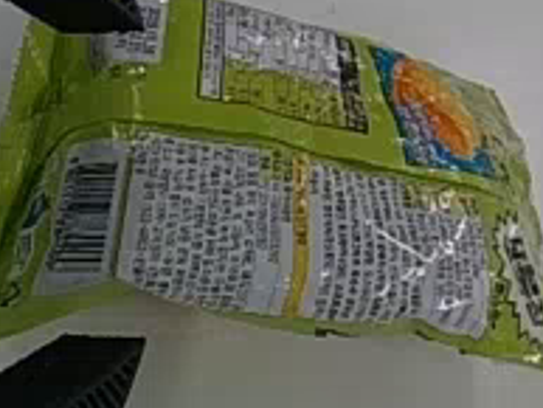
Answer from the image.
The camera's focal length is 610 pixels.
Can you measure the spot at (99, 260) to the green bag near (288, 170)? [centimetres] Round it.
Estimated: 7cm.
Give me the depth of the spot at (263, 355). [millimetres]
247mm.
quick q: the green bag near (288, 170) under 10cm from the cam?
no
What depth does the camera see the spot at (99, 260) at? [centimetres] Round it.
Depth: 19cm.
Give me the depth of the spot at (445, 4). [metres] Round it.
Close to 0.37m.
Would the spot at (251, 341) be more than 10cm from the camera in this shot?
yes
